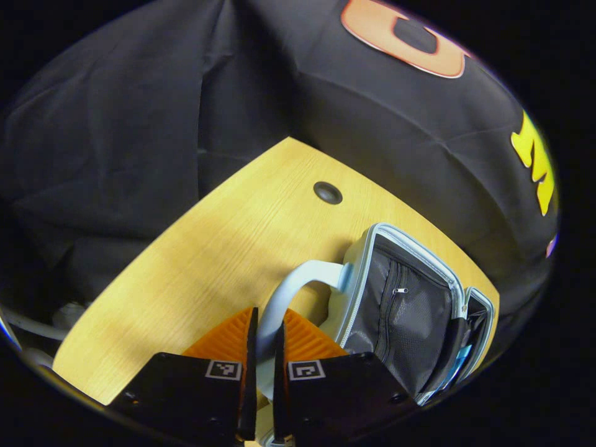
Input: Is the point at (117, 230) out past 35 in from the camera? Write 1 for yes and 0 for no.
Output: 0
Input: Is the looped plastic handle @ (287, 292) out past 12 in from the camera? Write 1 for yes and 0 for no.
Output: 0
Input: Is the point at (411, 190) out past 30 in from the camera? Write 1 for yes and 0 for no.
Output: 0
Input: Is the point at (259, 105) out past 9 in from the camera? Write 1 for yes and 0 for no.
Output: 1
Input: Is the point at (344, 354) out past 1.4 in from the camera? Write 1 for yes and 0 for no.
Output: 1
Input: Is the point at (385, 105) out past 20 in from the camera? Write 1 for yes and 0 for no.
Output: 0
